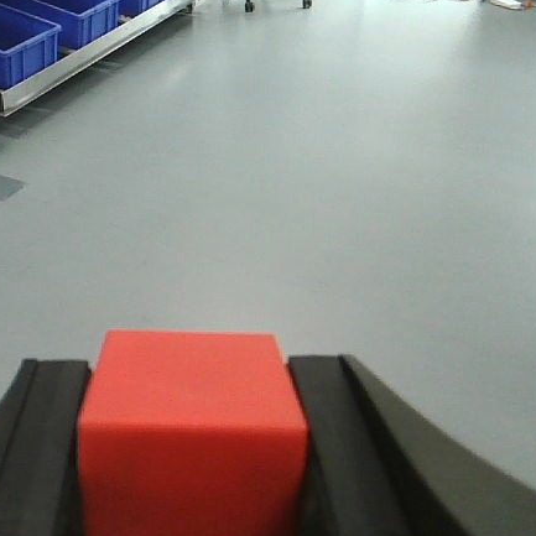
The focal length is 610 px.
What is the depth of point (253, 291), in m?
1.616
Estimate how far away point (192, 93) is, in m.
2.696
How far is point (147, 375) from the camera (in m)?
0.102
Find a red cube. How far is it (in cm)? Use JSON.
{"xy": [192, 426], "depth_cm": 9.0}
